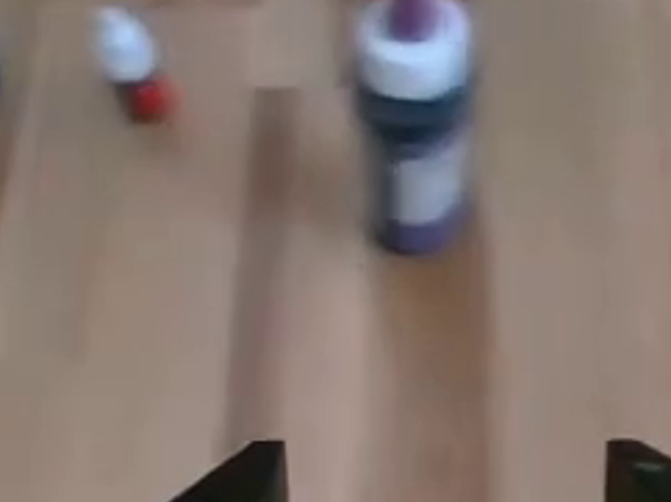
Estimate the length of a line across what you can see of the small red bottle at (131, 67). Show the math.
Physical size ~ 4.4 cm
Endpoints: (112, 8), (150, 122)
Apparent size = sqrt((150 - 112)**2 + (122 - 8)**2) = 120 px
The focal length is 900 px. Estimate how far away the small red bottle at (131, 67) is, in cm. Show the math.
Distance = focal length * physical size / apparent size = 900 * 4.4 / 120 = 33.0 cm
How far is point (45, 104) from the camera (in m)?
0.344
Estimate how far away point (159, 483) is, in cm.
28.2
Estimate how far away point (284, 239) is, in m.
0.317
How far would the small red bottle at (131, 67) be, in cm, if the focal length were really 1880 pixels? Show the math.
Distance = focal length * physical size / apparent size = 1880 * 4.4 / 120 = 68.9 cm
